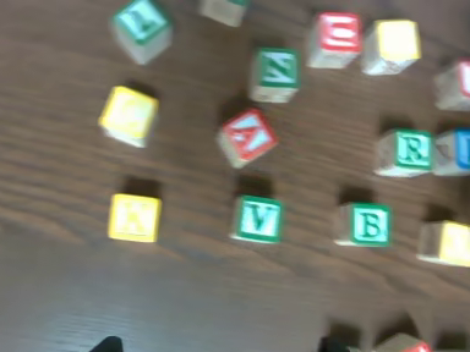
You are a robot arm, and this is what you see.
Prompt: Which has fewer pixel columns between it and the image's right edge: the yellow block at (135, 209) or the red-lettered cube at (333, 38)?
Response: The red-lettered cube

Prompt: Moving from the red-lettered cube at (333, 38) to the yellow cube at (127, 117), does the horizontal pixel coordinate increase?
Response: No

Prompt: In a Cartesian frame with y pointing up over the image, would subtracting the y of the yellow cube at (127, 117) from the y of the red-lettered cube at (333, 38) give a positive or negative number?
Response: Positive

